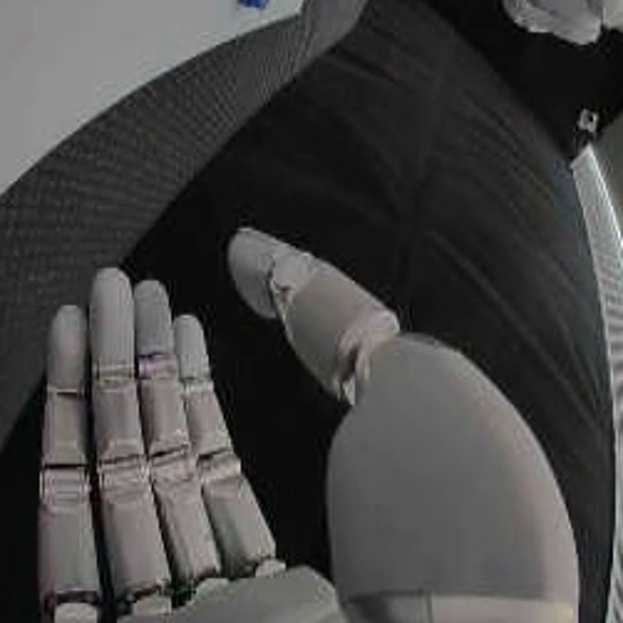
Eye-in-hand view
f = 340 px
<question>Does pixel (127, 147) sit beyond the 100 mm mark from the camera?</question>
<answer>Yes.</answer>
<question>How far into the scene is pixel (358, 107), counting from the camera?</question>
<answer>1362 mm.</answer>
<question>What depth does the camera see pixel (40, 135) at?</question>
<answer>123 mm.</answer>
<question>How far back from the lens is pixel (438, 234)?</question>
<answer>1168 mm.</answer>
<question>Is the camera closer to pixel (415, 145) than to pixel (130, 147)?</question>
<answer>No.</answer>
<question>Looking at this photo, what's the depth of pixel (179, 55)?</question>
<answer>206 mm.</answer>
